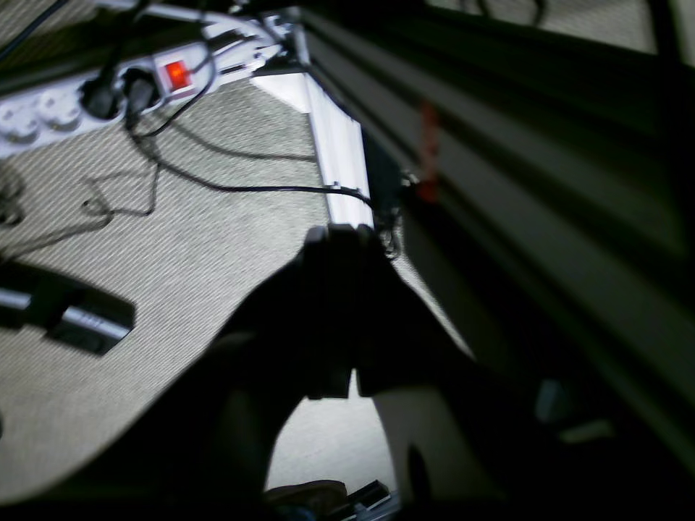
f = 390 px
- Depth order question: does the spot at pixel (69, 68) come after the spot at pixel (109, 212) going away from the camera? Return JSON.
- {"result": false}
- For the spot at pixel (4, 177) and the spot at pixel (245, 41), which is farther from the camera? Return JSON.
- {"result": "spot at pixel (4, 177)"}
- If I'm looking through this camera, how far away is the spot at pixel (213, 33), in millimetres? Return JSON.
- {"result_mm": 314}
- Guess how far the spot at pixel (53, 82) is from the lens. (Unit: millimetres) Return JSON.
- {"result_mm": 320}
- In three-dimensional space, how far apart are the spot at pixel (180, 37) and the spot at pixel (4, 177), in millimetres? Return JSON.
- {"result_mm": 283}
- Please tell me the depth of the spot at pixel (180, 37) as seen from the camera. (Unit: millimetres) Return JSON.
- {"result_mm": 312}
